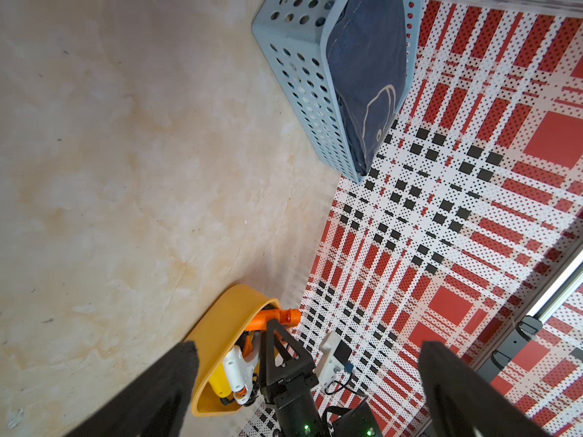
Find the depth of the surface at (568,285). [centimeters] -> 39.2
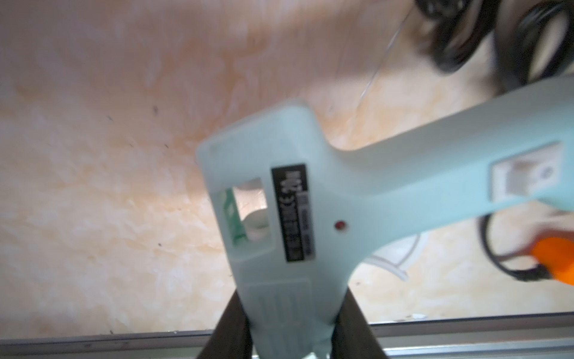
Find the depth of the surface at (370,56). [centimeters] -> 11.9
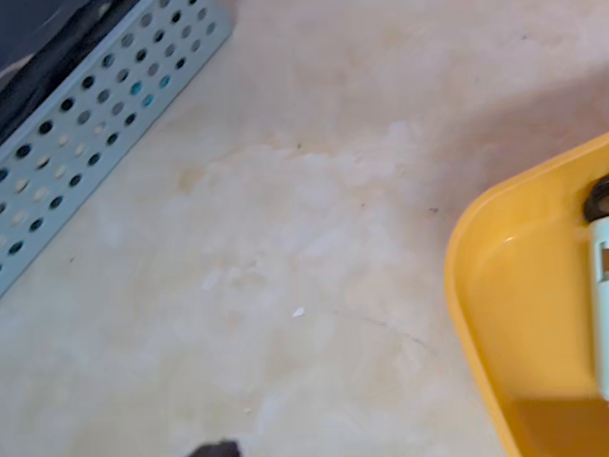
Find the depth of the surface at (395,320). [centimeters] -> 34.4
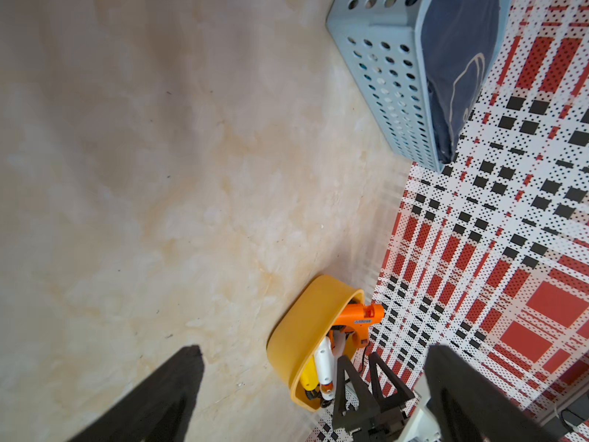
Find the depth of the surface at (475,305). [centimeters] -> 56.5
